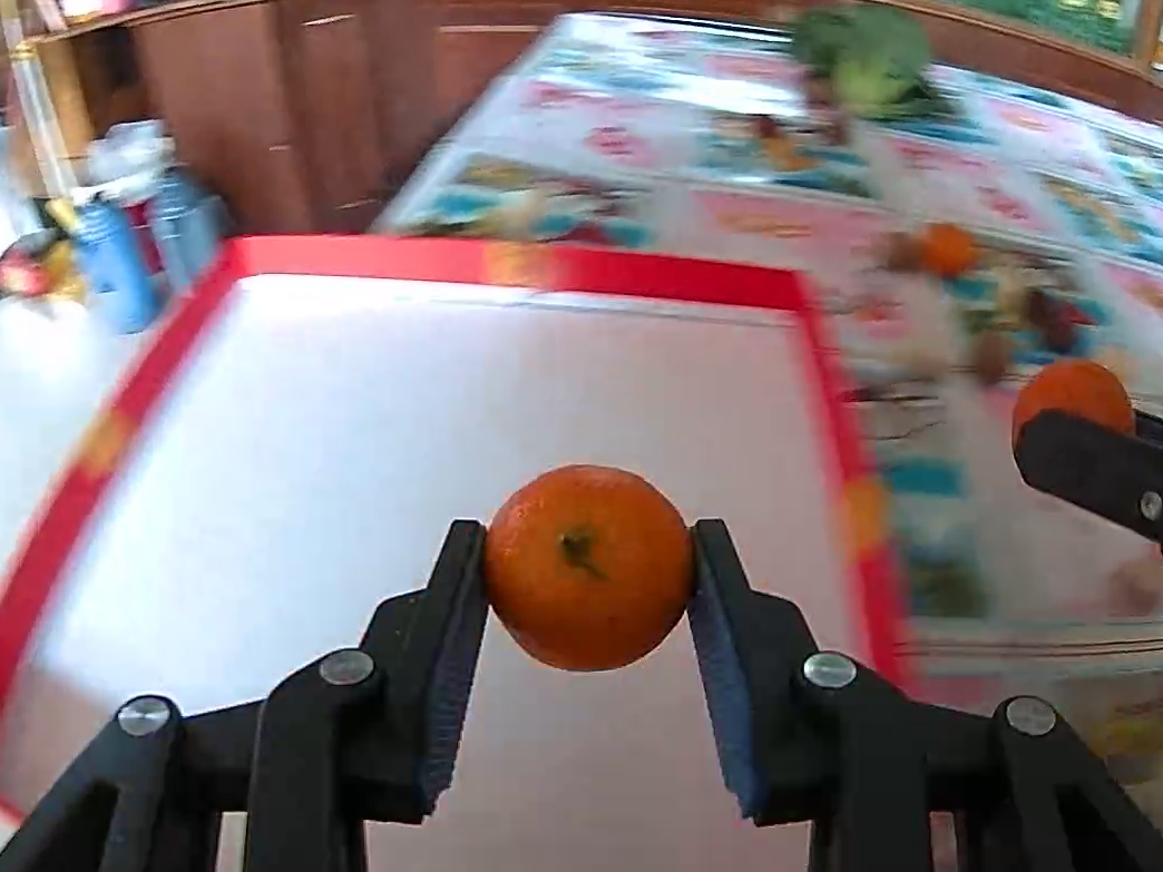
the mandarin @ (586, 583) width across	0.032 metres
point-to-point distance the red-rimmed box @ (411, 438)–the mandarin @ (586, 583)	0.151 metres
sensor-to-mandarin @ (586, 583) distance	0.098 metres
